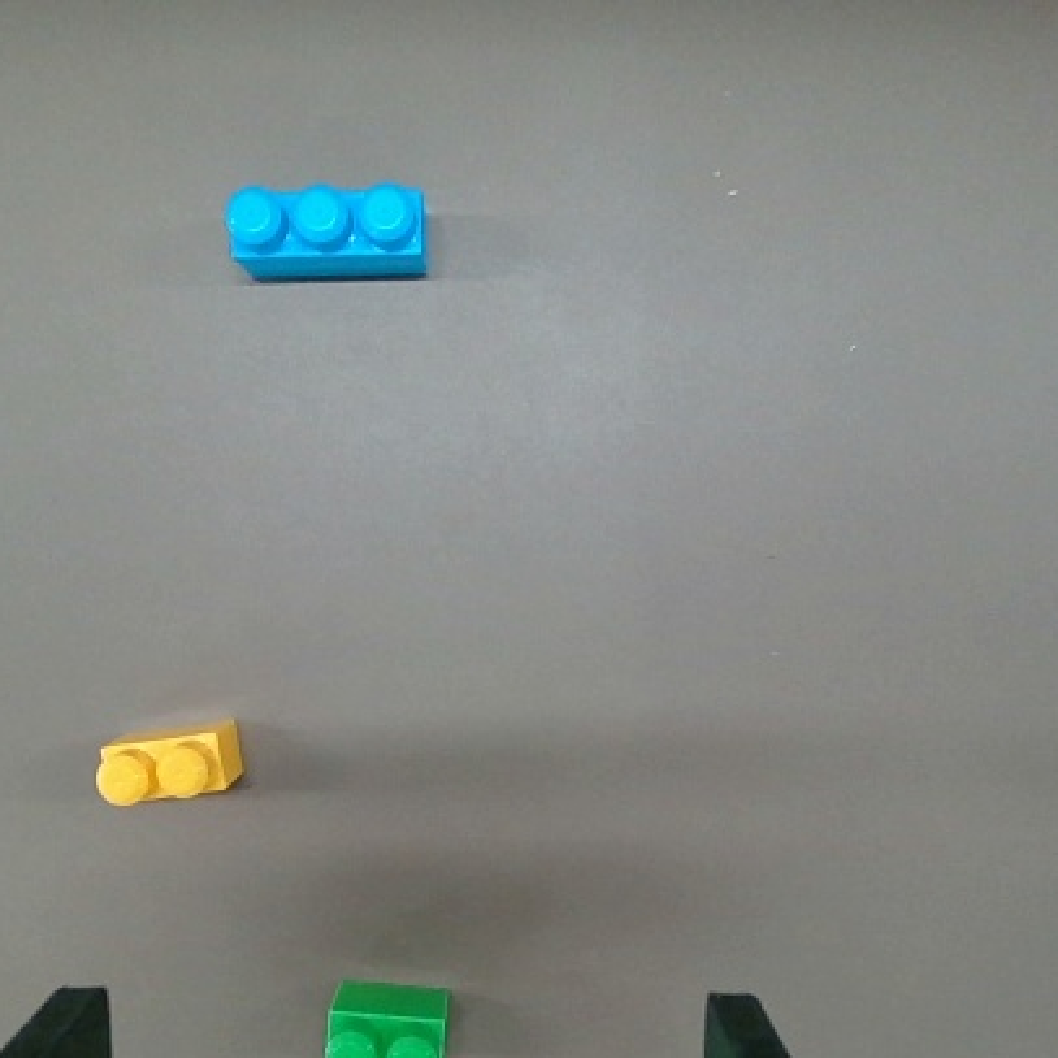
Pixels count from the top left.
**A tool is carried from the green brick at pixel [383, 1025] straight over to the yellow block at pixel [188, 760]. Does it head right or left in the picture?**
left

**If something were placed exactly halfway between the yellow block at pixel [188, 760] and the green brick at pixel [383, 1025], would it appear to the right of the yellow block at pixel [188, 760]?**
yes

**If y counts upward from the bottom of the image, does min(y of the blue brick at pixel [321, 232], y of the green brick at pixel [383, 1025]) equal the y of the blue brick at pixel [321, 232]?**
no

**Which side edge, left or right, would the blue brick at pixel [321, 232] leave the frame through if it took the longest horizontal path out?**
right

